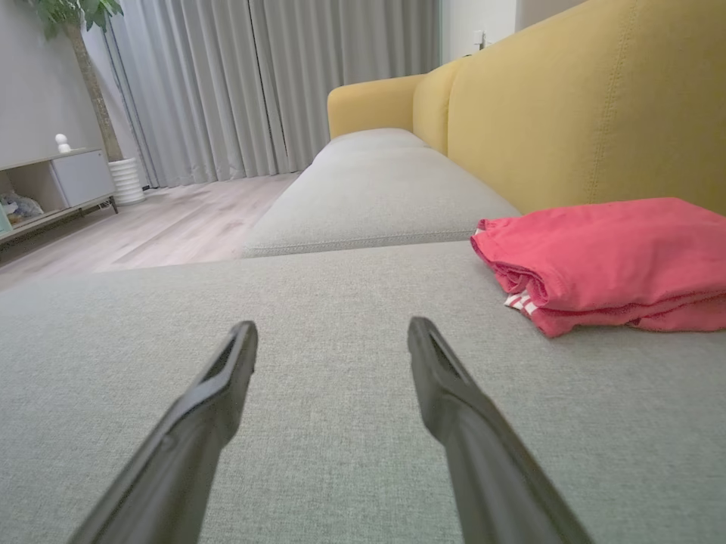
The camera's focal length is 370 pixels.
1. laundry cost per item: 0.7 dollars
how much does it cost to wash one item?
it costs 0.7 dollars per item.
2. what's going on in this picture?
a gripper is held over a grey sofa seat with a folded pinkish-red cloth on it, in a living room with grey curtains, a potted plant and a low cabinet.
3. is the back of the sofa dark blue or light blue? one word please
yellow
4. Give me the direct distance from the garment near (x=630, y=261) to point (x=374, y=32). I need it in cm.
354.5 centimetres.
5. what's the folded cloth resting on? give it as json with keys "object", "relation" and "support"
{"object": "folded cloth", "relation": "on", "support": "sofa seat"}
